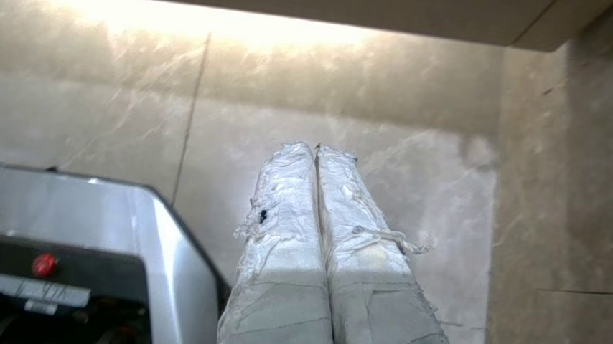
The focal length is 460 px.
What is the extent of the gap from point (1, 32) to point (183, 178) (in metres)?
0.456

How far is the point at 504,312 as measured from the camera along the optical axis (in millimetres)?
717

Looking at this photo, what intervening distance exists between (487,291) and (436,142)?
269 millimetres

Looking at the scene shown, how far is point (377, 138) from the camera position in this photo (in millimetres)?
841

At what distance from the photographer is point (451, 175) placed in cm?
82.5

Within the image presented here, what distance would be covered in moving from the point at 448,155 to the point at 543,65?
20.4 cm

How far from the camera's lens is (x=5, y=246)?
57.0cm

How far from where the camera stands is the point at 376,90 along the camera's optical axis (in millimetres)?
856

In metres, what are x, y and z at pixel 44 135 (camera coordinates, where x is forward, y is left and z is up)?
(0.805, 0.477, 0.067)

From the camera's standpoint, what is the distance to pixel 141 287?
570 millimetres

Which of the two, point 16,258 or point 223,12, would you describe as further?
point 223,12

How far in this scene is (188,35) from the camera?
0.862 m

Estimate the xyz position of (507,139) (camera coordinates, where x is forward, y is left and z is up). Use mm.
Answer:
(807, -343, 55)

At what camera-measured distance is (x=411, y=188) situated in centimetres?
81.7

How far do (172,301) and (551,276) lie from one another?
19.23 inches

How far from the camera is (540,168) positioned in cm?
67.4

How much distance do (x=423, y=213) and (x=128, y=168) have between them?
530mm

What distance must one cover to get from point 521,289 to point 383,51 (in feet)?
1.553

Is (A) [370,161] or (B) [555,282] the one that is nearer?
(B) [555,282]

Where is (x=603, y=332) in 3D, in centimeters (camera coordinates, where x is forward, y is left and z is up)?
(49.9, -31.6, -17.1)

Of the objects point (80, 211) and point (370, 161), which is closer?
point (80, 211)
